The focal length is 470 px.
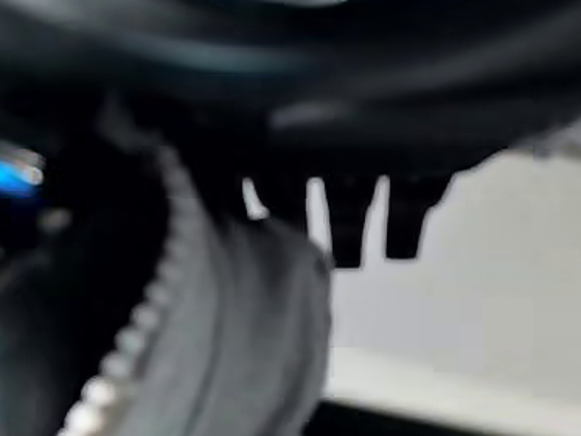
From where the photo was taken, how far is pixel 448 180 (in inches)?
3.71

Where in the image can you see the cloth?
(115, 382)

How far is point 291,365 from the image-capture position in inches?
3.74

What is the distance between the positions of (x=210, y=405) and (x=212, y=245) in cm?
3.0

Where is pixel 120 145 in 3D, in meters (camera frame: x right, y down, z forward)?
(-0.022, -0.009, 0.067)

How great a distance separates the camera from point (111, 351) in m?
0.07

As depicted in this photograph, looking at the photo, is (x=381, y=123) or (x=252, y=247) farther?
(x=252, y=247)

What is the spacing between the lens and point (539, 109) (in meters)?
0.06

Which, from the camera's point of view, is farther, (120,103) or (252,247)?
(252,247)

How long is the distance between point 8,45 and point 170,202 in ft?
0.08

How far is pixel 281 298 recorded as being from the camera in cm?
9.2

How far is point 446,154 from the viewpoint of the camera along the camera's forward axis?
7.1 cm

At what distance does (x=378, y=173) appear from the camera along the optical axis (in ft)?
0.25

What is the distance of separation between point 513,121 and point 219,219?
4.8cm

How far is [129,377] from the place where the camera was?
64mm

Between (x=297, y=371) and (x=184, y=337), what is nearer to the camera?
(x=184, y=337)

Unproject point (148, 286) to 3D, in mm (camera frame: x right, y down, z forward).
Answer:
(-21, 10, 70)

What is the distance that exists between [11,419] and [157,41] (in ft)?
0.17
